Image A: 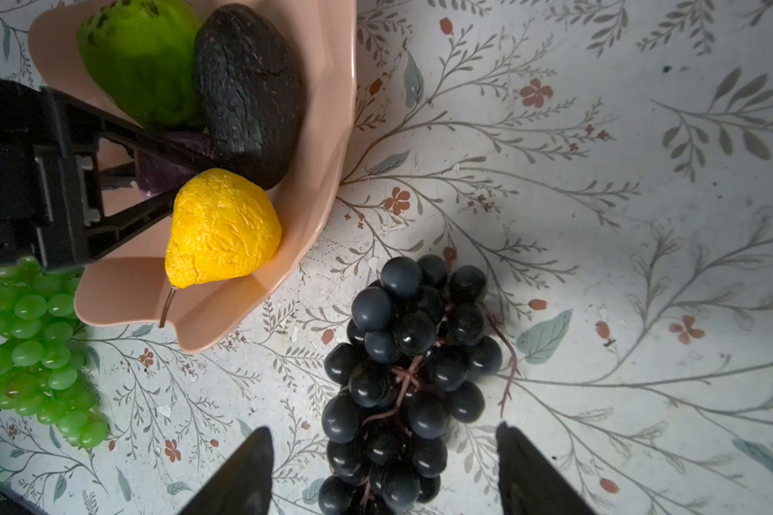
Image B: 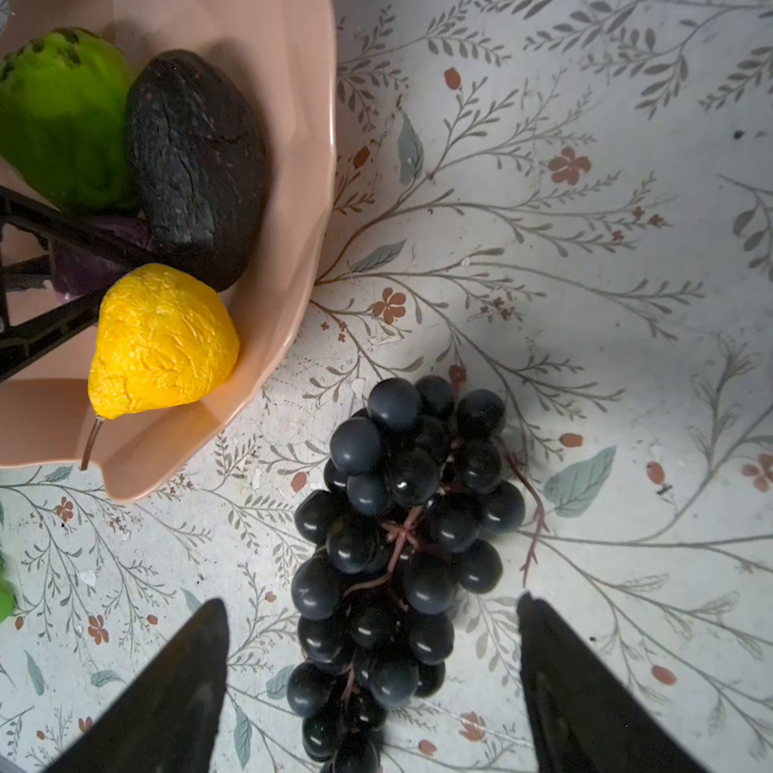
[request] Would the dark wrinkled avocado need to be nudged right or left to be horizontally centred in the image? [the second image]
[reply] Right.
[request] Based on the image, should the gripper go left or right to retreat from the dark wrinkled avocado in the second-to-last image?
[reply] Right.
